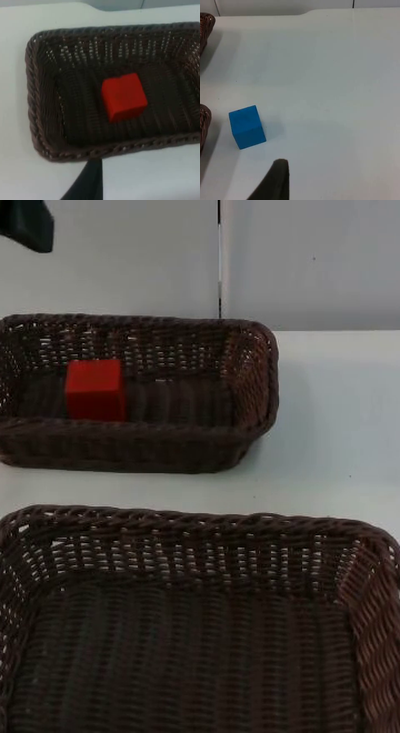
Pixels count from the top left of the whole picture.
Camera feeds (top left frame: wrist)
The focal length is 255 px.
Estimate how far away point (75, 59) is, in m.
0.400
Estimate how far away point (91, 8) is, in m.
0.484
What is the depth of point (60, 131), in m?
0.350
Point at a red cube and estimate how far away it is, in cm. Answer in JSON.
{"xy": [124, 97], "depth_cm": 33.8}
